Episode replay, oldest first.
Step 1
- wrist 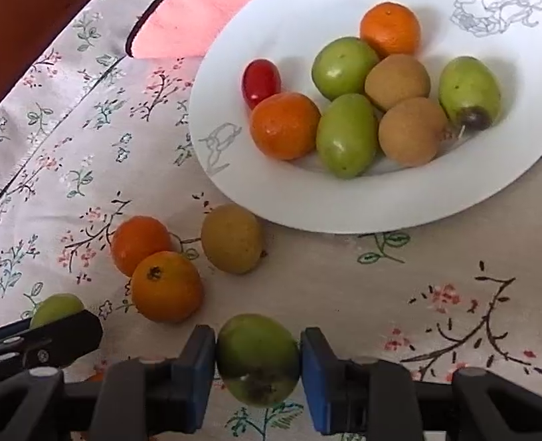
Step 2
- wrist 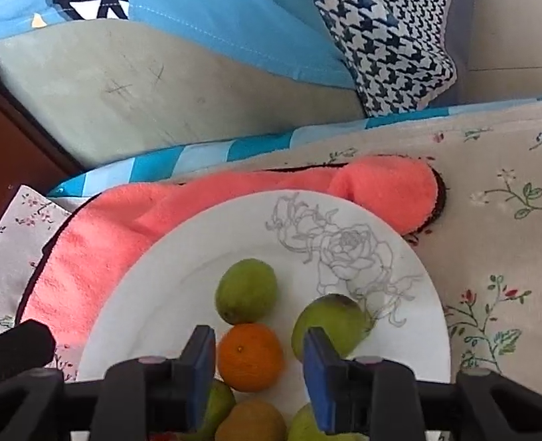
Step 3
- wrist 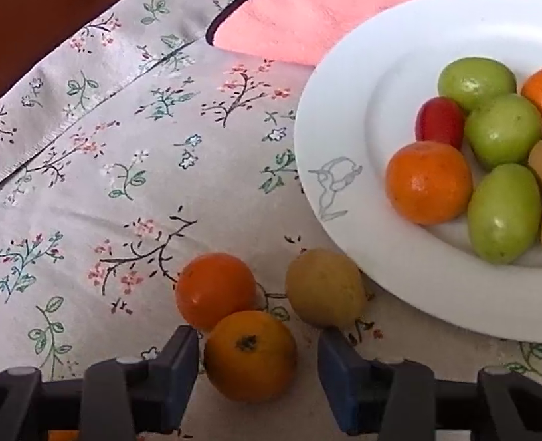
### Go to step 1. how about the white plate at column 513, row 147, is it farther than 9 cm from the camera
Yep

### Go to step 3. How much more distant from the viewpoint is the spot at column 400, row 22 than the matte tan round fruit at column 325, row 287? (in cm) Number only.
8.4

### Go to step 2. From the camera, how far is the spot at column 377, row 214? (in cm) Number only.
23.8

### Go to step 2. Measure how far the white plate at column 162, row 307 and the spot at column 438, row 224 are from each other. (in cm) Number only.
15.7

